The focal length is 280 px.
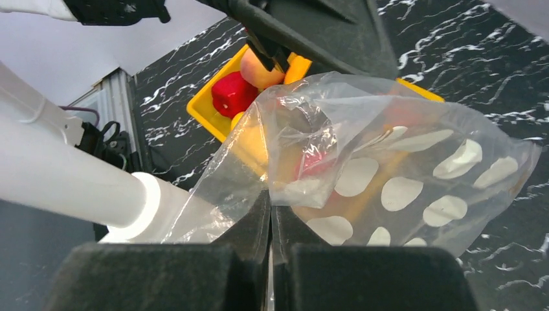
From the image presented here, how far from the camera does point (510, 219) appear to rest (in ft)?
1.152

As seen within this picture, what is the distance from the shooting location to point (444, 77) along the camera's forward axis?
458mm

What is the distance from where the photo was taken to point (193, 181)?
53.8cm

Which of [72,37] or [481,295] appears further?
[72,37]

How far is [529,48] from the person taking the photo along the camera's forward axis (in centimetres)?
43.2

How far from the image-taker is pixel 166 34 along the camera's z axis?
0.745 m

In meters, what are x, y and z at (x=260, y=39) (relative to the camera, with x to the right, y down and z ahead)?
(-0.008, -0.069, 0.163)

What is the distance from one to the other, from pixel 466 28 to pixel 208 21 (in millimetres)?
586

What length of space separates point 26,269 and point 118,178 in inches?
26.99

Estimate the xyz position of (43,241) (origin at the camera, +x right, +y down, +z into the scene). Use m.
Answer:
(-0.502, 0.181, 0.602)

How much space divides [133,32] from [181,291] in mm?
836

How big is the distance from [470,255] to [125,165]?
0.622 m

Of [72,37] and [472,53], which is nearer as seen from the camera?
[472,53]

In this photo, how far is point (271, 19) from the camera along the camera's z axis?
0.132m

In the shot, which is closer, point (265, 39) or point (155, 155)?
point (265, 39)

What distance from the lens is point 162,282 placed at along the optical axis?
0.031 meters

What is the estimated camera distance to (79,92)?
0.780 metres
